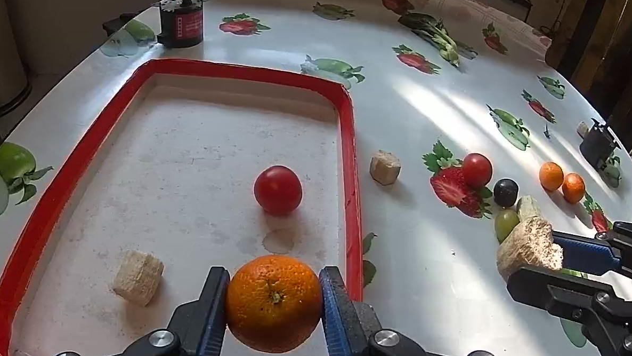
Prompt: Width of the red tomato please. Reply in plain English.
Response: The physical width of the red tomato comes out to 3.2 centimeters.

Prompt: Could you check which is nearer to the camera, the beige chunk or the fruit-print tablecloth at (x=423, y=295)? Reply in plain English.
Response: Between the beige chunk and the fruit-print tablecloth, the one more in the foreground is the beige chunk.

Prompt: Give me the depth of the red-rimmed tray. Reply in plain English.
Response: The red-rimmed tray has a depth from the camera of 24.3 centimeters.

